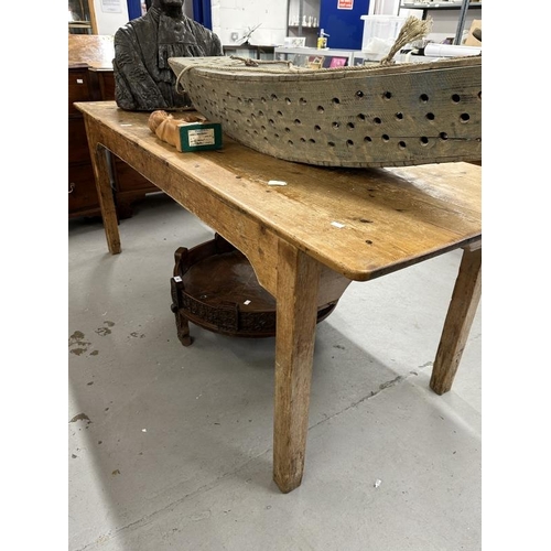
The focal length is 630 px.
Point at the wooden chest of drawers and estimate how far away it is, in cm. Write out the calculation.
Pixel: (79, 162)
Endpoints: (84, 34), (99, 213)
Apparent size = sqrt((99 - 84)**2 + (213 - 34)**2) = 180 px
Real size ~ 99.9 cm
Depth = focal length * real size / apparent size = 630 * 99.9 / 180 = 349.6 cm
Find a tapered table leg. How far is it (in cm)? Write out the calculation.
Pixel: (293, 363)
Endpoints: (284, 493), (298, 250)
Apparent size = sqrt((298 - 284)**2 + (493 - 250)**2) = 243 px
Real size ~ 66.4 cm
Depth = focal length * real size / apparent size = 630 * 66.4 / 243 = 172.1 cm
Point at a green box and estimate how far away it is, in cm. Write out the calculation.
Pixel: (200, 136)
Endpoints: (180, 138), (220, 134)
Apparent size = sqrt((220 - 180)**2 + (138 - 134)**2) = 40 px
Real size ~ 13.5 cm
Depth = focal length * real size / apparent size = 630 * 13.5 / 40 = 212.6 cm
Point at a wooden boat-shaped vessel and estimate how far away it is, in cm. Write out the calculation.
Pixel: (343, 109)
Endpoints: (177, 87), (479, 120)
Apparent size = sqrt((479 - 177)**2 + (120 - 87)**2) = 304 px
Real size ~ 80.9 cm
Depth = focal length * real size / apparent size = 630 * 80.9 / 304 = 167.7 cm
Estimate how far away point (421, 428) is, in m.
2.190
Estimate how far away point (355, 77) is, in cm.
159.3
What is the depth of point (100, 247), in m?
3.451
